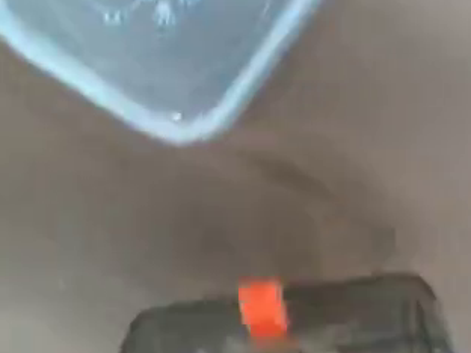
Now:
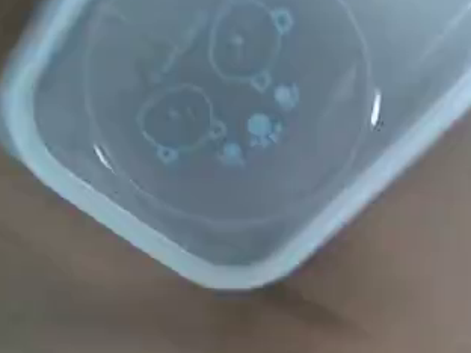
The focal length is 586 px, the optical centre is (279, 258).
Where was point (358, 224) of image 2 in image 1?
[285, 72]
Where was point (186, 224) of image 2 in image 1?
[137, 82]
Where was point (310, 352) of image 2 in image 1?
[263, 205]
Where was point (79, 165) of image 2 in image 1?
[42, 32]
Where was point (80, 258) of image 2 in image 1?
[56, 121]
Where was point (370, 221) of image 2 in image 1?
[295, 68]
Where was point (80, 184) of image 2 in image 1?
[44, 49]
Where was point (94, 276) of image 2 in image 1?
[69, 138]
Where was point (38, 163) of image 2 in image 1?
[8, 32]
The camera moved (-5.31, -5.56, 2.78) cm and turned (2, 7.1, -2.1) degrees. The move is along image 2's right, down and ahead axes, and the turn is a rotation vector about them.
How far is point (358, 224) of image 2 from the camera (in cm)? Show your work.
Same point in image 1: (285, 72)
Lens distortion: small
With the camera's turn undone = (285, 72) rotated by (-2, -7.1, 2.1) degrees = (219, 92)
Shift in x = 219 - 358 = -139 px
Pixels from centre = 219 - 279 = -60 px
Depth = (focal length * move right - pixels from centre * move ahead) / shift = (586 * (-5.31) - (-60) * 2.78) / (-139) = (-3111.66 - (-166.8)) / (-139) = -2944.86 / (-139) = 21.2 cm
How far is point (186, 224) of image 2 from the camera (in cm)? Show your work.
Same point in image 1: (137, 82)
Lens distortion: small
With the camera's turn undone = (137, 82) rotated by (-2, -7.1, 2.1) degrees = (66, 91)
Shift in y = 91 - 224 = -133 px
Pixels from centre = 91 - 258 = -167 px
Depth = (focal length * move down - pixels from centre * move ahead) / shift = (586 * (-5.56) - (-167) * 2.78) / (-133) = (-3258.16 - (-464.26)) / (-133) = -2793.9 / (-133) = 21.0 cm
